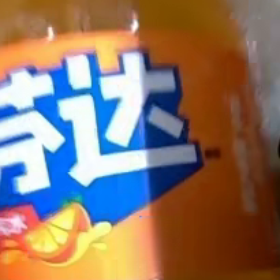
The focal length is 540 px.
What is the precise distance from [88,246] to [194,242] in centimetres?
1.6

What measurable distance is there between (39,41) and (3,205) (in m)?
0.027

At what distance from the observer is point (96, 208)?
81mm

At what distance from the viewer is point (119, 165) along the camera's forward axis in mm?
82

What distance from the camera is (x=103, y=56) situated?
3.35 inches

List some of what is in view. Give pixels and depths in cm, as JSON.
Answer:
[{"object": "orange soda bottle", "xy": [92, 122], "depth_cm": 8.3}]

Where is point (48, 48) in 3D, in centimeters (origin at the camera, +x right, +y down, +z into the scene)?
(-1.5, -1.5, 8.6)

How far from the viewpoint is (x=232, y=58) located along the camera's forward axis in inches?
3.73

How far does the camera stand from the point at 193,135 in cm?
8.5

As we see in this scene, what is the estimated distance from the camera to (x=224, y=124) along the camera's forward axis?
3.49 inches

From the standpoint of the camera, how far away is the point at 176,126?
0.085 m

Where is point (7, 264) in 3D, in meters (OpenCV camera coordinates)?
(-0.020, 0.019, 0.082)

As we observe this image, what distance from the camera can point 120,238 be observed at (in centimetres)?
8.0
